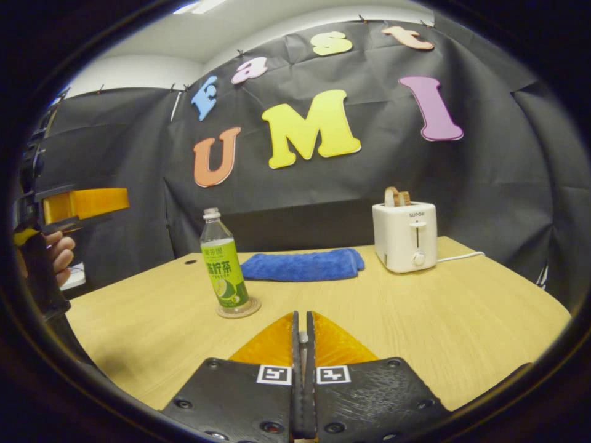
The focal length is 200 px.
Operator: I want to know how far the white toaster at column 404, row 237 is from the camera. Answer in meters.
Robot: Approximately 0.373 meters
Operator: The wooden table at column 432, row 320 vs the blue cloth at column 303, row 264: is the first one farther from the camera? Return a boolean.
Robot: False
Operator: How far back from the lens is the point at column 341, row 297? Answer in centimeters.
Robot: Approximately 33.8 centimeters
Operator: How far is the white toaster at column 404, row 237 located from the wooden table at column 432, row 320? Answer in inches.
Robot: Approximately 8.6 inches
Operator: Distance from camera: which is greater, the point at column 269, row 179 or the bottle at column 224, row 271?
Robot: The point at column 269, row 179
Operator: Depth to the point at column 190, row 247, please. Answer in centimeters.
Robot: Approximately 96.3 centimeters
